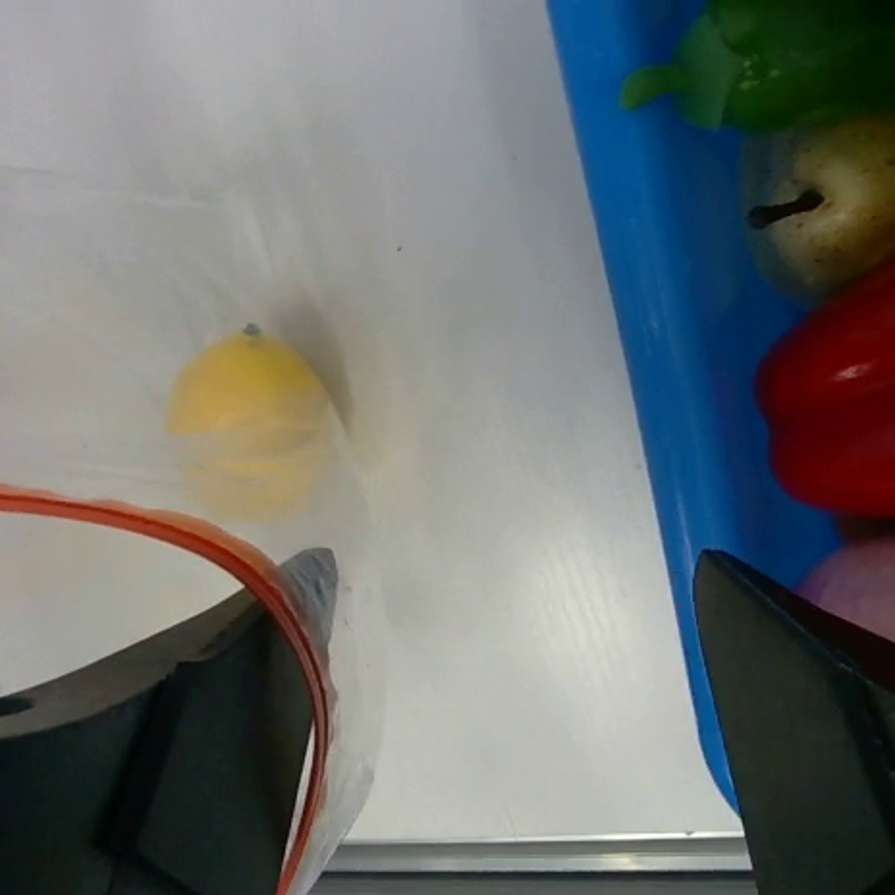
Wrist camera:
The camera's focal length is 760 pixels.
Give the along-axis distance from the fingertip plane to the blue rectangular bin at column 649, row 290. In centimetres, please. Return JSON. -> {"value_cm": 5.4}
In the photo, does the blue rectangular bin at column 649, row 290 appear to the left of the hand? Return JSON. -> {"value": false}
